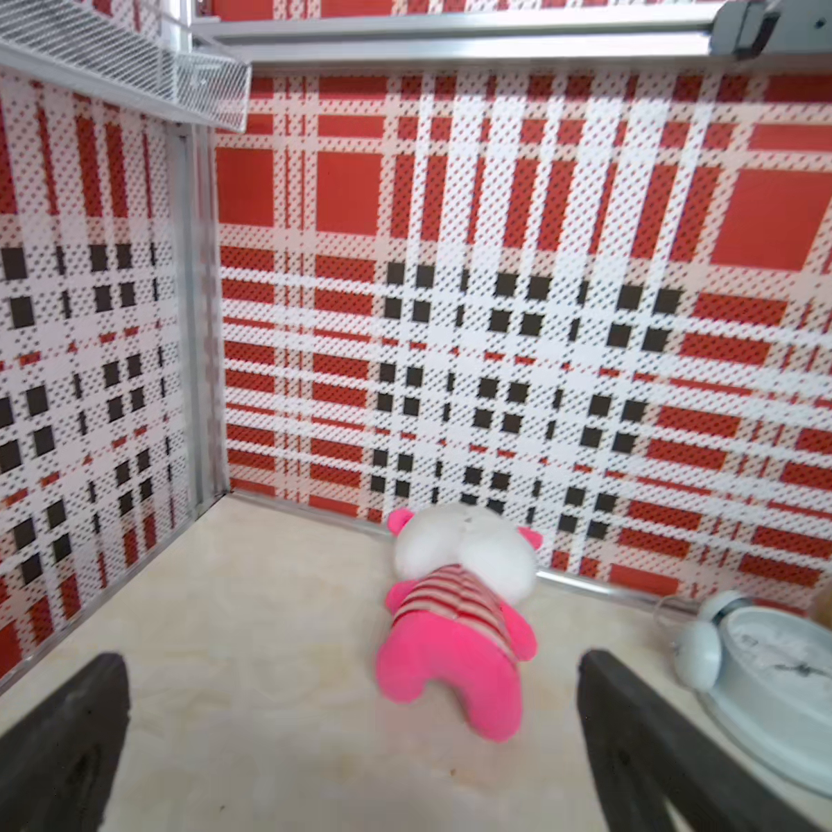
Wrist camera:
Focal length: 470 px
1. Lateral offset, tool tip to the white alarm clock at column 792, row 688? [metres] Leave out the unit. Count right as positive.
0.311
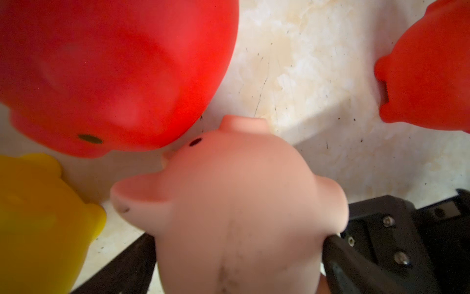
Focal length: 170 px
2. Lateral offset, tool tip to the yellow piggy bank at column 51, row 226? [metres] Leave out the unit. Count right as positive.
-0.090
